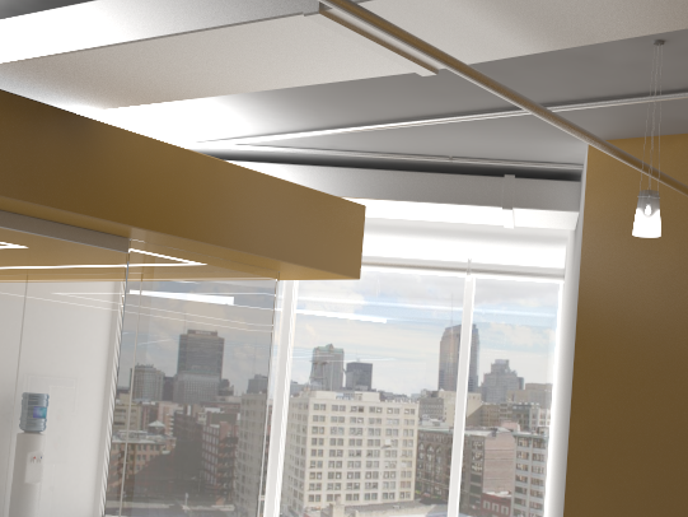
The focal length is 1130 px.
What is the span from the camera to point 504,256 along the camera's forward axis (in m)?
16.6

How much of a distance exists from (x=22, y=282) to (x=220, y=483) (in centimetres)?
259

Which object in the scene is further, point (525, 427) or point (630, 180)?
point (525, 427)

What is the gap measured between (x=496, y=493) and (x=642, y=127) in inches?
370

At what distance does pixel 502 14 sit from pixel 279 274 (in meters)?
5.31

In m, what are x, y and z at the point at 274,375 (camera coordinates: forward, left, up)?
(17.98, 1.10, -1.85)

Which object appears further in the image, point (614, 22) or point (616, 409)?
point (616, 409)

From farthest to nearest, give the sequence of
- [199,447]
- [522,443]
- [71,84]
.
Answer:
[522,443], [199,447], [71,84]

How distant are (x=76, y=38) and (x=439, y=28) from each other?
2.33 meters

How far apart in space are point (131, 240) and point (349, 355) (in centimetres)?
897

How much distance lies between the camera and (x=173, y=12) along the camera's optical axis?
6.41 m

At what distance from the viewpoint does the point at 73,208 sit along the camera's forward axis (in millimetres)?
8177

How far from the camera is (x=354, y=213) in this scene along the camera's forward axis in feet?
34.7

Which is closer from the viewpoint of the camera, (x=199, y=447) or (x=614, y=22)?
(x=614, y=22)

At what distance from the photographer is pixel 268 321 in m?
10.4

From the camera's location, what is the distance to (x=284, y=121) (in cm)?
997

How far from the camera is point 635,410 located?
8.92 metres

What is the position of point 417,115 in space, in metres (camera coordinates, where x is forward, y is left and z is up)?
(9.32, -0.61, 1.17)

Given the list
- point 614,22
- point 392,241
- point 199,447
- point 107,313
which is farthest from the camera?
point 392,241

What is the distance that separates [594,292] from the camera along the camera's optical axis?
30.6 ft

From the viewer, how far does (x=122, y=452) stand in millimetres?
9058

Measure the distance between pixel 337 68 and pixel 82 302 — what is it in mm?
3265

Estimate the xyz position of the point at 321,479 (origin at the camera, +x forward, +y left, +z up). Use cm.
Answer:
(1763, 36, -346)
